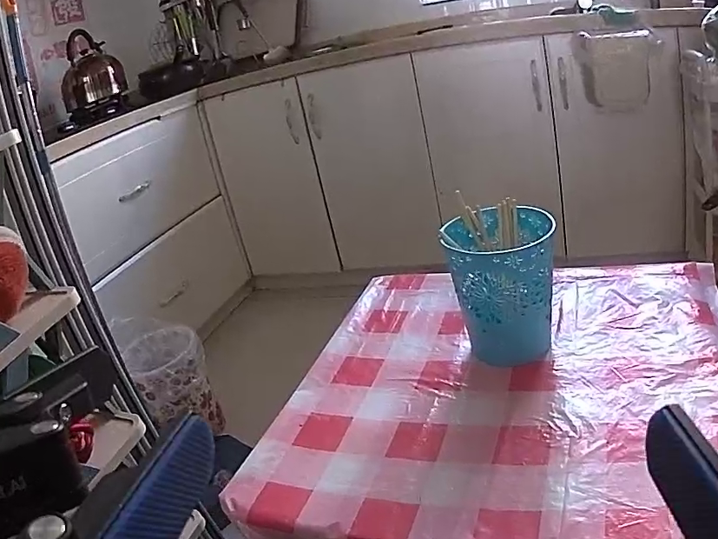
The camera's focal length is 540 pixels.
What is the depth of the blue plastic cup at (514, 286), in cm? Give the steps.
Real size ≈ 10.7 cm
Edge pixels: (457, 296), (552, 280)
Size in the image = sqrt((552 - 457)^2 + (296 - 280)^2) = 96 px
Distance = focal length * real size / size in the image = 540 * 10.7 / 96 = 60.2 cm
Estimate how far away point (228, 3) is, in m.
1.865
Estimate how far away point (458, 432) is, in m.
0.536
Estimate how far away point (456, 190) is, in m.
1.575
